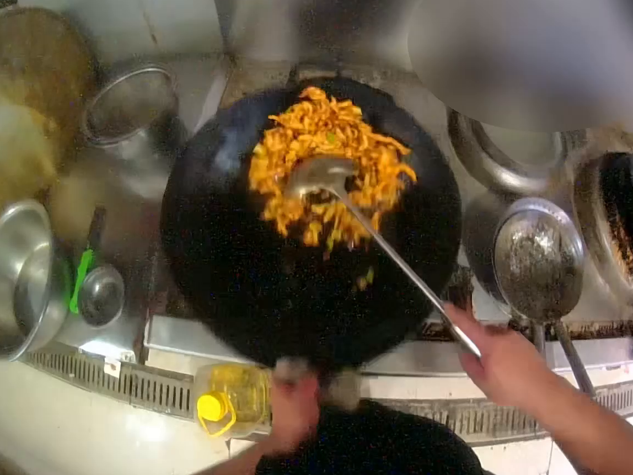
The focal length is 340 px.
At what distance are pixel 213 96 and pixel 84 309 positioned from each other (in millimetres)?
672

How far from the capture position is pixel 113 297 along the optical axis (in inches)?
25.81

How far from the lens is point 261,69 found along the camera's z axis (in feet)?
3.13

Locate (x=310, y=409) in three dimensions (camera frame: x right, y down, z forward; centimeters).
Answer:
(-1.2, 21.8, 39.5)

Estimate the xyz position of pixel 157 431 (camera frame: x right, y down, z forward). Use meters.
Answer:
(-0.691, 0.790, 1.137)

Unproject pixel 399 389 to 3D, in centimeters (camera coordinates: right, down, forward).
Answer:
(33.7, 63.3, 128.7)

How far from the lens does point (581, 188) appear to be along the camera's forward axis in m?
0.76

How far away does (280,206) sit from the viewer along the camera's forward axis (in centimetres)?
64.1

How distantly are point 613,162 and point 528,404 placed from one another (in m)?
0.99

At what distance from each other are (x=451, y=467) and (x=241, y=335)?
45.4cm

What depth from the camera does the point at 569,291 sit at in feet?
2.01

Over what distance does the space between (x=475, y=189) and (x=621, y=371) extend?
167.1 centimetres

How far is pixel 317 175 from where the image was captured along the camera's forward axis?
1.802 feet

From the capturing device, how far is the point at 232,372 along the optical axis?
1.26 metres

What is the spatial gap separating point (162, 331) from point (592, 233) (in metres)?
1.13

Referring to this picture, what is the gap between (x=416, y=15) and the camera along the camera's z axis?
1.16 m

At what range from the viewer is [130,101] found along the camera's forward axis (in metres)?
0.70
